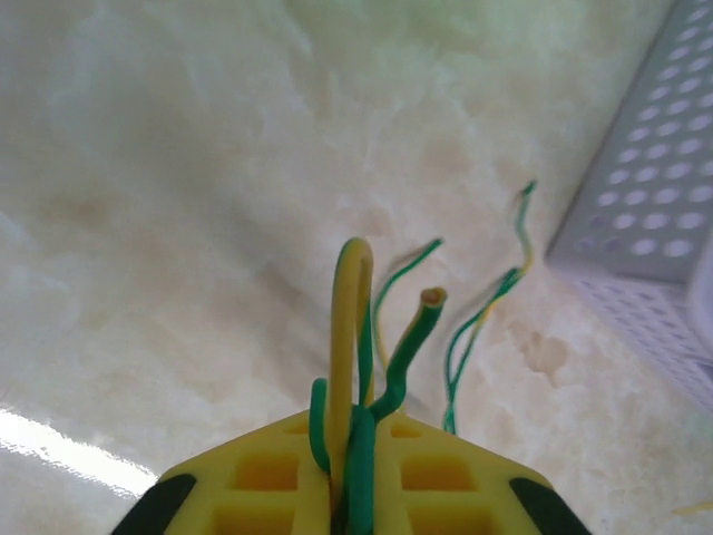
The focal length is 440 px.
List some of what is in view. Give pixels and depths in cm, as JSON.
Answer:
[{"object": "lavender basket", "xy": [657, 212], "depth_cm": 21.0}]

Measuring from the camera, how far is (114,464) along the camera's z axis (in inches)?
6.32

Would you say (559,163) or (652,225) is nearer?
(652,225)

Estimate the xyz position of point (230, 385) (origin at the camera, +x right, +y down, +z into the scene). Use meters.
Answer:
(-0.048, 0.046, 0.177)

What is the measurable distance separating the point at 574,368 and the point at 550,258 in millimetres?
81

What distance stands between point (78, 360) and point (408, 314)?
0.139 m

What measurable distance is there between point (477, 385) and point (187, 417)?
15.2 centimetres

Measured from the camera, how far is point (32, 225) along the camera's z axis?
0.141m

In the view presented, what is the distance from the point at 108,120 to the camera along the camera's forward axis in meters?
0.147

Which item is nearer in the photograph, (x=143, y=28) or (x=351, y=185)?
(x=143, y=28)

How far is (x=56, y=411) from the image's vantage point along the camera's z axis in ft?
0.492

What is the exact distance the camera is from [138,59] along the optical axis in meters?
0.149

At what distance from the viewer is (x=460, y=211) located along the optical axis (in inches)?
8.73

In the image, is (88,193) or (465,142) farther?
(465,142)

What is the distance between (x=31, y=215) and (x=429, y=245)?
16.1cm

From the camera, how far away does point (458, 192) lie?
220mm

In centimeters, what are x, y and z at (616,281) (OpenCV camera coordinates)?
(13.1, 0.5, 21.3)

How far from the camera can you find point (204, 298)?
16.9 centimetres
